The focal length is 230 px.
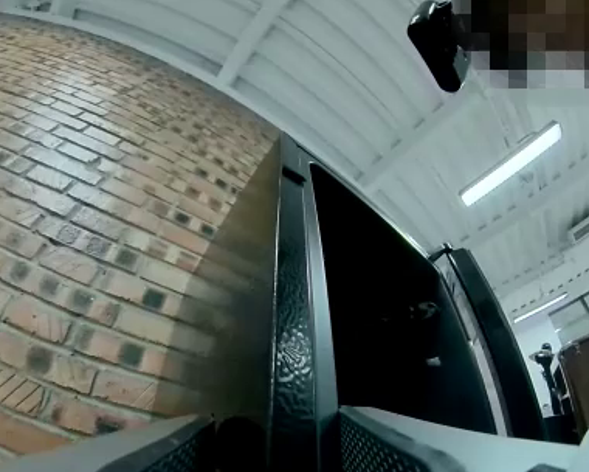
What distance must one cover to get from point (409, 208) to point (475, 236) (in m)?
1.115

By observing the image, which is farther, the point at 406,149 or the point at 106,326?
the point at 406,149

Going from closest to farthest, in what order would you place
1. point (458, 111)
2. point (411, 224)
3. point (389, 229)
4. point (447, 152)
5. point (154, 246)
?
point (389, 229) < point (154, 246) < point (458, 111) < point (447, 152) < point (411, 224)

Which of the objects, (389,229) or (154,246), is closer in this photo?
(389,229)

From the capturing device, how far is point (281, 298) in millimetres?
109

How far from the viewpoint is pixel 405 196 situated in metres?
2.382

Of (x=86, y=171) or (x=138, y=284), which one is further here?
(x=86, y=171)

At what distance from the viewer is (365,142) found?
2.084 m

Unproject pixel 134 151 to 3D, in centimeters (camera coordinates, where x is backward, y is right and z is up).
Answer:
(-61.6, -46.6, 27.3)

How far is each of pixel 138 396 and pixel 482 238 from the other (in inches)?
139.47

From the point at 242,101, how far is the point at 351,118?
92.5 cm

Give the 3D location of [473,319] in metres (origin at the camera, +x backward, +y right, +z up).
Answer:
(-0.313, 0.293, -0.119)

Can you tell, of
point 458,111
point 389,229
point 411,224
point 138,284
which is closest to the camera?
point 389,229

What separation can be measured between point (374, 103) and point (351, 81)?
26.1 centimetres

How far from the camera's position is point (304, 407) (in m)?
0.082

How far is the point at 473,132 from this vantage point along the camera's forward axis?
6.201 ft

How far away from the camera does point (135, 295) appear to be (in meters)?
0.376

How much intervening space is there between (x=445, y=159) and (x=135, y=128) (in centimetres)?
244.1

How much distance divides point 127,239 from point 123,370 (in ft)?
0.894

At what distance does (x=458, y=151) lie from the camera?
2028 millimetres

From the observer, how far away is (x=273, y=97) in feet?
6.042

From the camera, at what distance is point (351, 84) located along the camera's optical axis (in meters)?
1.778

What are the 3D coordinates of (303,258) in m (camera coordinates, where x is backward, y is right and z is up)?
(-0.132, 0.005, -0.012)
